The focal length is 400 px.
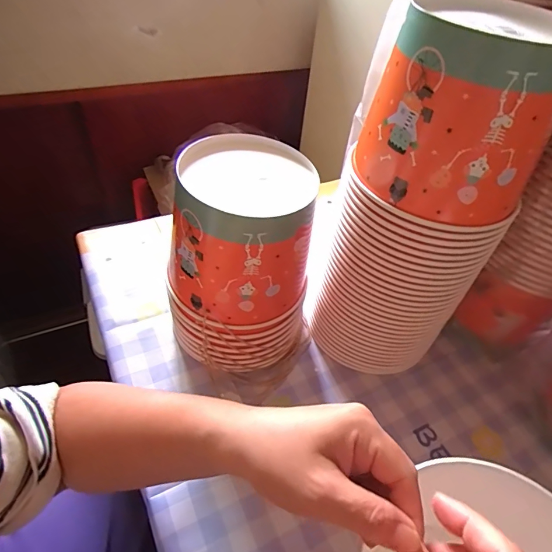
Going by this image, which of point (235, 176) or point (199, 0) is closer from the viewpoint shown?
point (235, 176)

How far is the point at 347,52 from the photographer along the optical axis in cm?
103.4

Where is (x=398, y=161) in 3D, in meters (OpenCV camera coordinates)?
(0.099, -0.092, 0.327)

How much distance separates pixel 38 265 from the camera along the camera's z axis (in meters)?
1.150

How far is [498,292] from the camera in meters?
0.463

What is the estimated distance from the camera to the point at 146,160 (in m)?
1.031

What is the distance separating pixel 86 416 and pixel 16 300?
1.051 metres

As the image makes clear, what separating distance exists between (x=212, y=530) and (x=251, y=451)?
7.46 inches

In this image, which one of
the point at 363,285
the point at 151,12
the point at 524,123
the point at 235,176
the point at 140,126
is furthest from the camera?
the point at 140,126

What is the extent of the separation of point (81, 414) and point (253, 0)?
107.2 cm

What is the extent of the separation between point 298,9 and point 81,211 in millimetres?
797

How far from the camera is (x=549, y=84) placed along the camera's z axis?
27.5 centimetres

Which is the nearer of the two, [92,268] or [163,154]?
[92,268]

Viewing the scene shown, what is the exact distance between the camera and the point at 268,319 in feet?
1.386

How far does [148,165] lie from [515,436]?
3.143 ft

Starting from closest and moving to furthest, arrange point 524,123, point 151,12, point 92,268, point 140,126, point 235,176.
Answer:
point 524,123 < point 235,176 < point 92,268 < point 151,12 < point 140,126

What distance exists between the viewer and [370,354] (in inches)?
18.98

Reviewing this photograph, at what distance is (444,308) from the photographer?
448mm

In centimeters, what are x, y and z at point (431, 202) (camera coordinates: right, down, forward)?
(12.5, -5.9, 32.5)

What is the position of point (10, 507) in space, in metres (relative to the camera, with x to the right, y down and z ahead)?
(-0.186, 0.162, 0.284)

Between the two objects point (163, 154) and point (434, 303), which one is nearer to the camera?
point (434, 303)

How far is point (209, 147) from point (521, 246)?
330 mm

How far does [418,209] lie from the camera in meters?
0.335
